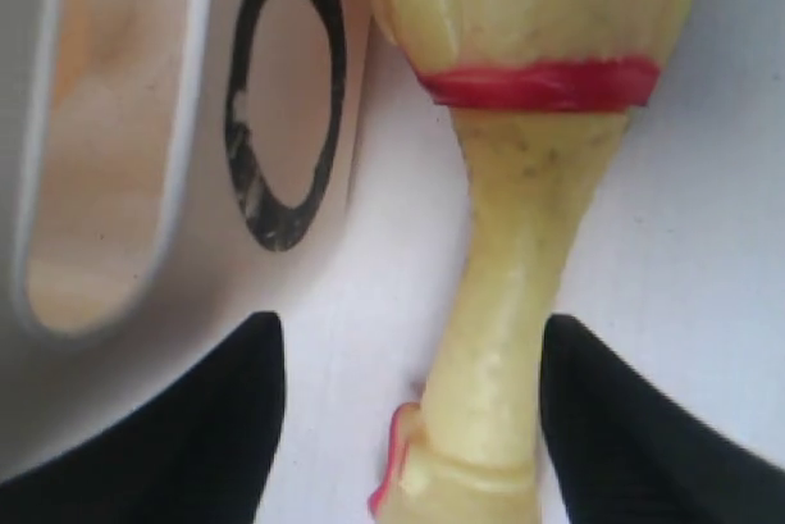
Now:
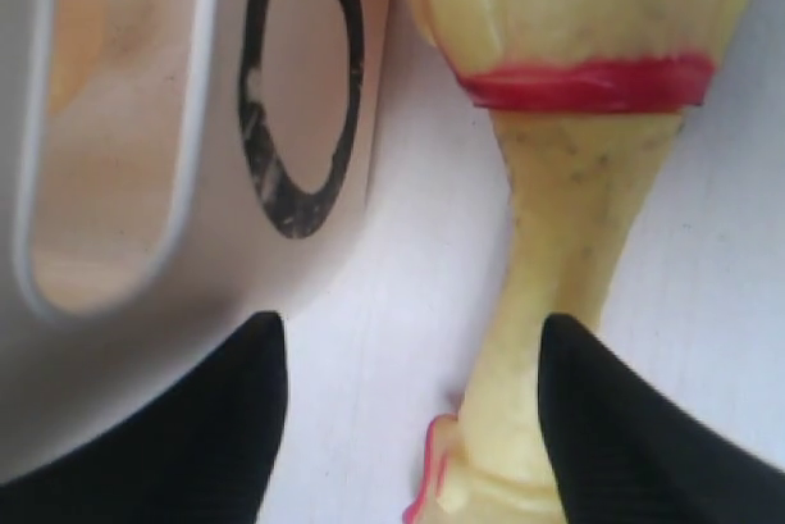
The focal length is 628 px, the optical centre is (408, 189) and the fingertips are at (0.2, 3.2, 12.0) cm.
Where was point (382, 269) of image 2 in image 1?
[358, 269]
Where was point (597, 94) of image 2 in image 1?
[547, 93]
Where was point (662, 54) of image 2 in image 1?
[608, 56]
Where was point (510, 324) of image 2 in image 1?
[467, 312]
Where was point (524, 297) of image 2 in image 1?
[480, 285]
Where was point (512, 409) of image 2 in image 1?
[469, 393]
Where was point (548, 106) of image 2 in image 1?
[502, 105]
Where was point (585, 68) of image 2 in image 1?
[535, 69]
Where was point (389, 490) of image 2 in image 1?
[357, 476]
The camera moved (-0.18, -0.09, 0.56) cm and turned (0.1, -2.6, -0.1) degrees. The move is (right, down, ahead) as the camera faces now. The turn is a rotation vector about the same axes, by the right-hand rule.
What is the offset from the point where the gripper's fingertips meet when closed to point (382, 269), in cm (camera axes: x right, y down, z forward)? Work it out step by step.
Same point in image 1: (358, 269)
Lens distortion: small
Without the rotation = (358, 269) rotated by (-0.1, 2.6, 0.1) degrees = (386, 270)
Disparity in x = 386 - 382 = 4 px, too small to triangulate
Depth ≈ 18.3 cm
Right of the camera = (x - centre x) * depth / focal length = (382 - 408) * 18.3 / 628 = -0.8 cm
Down from the camera = (y - centre y) * depth / focal length = (269 - 189) * 18.3 / 628 = 2.3 cm
Offset = (right, down, depth) - fingertips = (-0.8, 2.3, 18.3) - (0.2, 3.2, 12.0) = (-1.0, -0.9, 6.3) cm
Between the fingers? no
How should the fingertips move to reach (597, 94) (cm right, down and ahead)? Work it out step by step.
Same point in image 1: (547, 93)
Lens distortion: small
Without the rotation = (547, 93) rotated by (-0.1, 2.6, 0.1) degrees = (577, 93)
Disparity in x = 577 - 597 = -20 px
Pixels from centre = 577 - 408 = 169 px
Depth = (focal length * move right - pixels from centre * move ahead) / disparity = (628 * (-0.18) - 169 * 0.56) / (-20) = (-113.04 - 94.64) / (-20) = -207.68 / (-20) = 10.4 cm
Right of the camera = (x - centre x) * depth / focal length = (597 - 408) * 10.4 / 628 = 3.1 cm
Down from the camera = (y - centre y) * depth / focal length = (94 - 189) * 10.4 / 628 = -1.6 cm
Offset = (right, down, depth) - fingertips = (3.1, -1.6, 10.4) - (0.2, 3.2, 12.0) = (2.9, -4.8, -1.6) cm
Between the fingers? no
